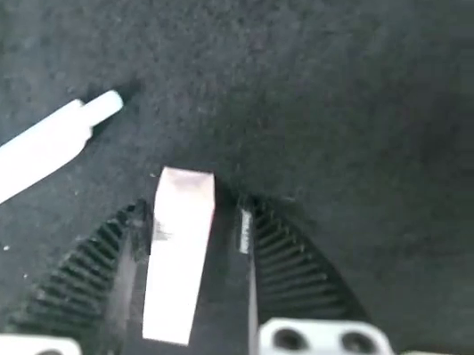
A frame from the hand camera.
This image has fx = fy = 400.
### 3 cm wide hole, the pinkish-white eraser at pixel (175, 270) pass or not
Yes.

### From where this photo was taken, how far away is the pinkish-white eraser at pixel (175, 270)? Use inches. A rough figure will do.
5

